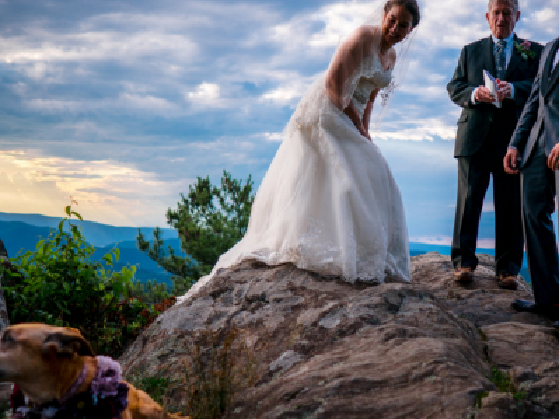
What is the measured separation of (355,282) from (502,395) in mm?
2483

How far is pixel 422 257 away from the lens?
29.7ft

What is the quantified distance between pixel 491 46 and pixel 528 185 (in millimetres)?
2574

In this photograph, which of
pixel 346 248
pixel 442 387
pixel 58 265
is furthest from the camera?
pixel 58 265

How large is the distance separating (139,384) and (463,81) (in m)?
5.86

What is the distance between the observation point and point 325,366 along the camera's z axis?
11.7 ft

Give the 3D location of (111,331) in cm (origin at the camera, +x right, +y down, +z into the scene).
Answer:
(-223, 164, 712)

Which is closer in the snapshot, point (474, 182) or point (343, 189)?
point (343, 189)

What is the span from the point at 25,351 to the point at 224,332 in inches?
95.4

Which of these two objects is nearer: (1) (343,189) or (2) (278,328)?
(2) (278,328)

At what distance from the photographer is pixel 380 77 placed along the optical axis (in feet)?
20.2

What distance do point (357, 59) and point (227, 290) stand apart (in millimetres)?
2982

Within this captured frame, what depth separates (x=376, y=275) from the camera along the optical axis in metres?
5.33

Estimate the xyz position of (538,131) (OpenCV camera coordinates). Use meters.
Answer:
(2.82, -0.86, 5.46)

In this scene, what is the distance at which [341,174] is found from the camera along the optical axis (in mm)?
5767

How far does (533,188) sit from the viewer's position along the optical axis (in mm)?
5536

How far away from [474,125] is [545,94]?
1528mm

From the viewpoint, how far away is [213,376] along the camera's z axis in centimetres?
371

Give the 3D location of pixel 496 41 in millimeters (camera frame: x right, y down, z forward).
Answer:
(3042, -2345, 7167)

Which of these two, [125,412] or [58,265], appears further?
[58,265]

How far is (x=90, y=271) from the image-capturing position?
702cm

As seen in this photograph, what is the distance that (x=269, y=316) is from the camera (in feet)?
15.7

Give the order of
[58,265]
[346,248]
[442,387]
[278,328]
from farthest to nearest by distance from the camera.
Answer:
[58,265] → [346,248] → [278,328] → [442,387]
